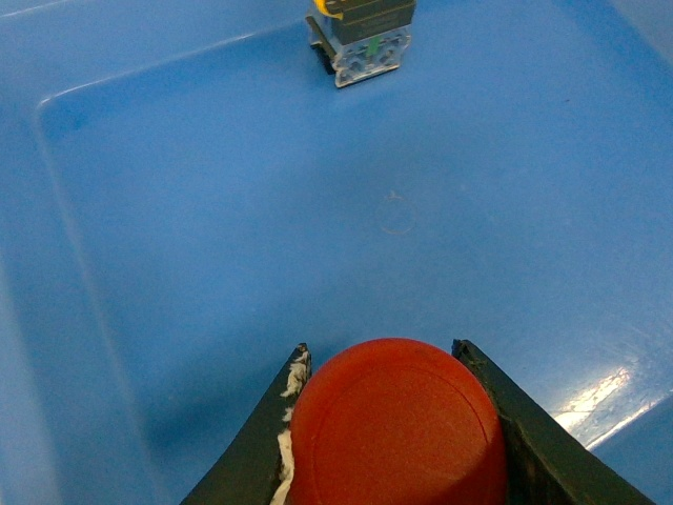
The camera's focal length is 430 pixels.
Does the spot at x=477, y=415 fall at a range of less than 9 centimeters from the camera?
yes
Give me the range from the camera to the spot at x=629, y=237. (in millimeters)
Roughly 170 millimeters from the viewpoint.
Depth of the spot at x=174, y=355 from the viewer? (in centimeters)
13.8 centimeters or so.
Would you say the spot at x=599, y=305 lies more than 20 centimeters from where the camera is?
no
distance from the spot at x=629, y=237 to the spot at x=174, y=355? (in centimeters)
Estimated: 17.7 centimeters.
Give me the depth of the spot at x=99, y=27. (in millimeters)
163 millimeters, roughly.
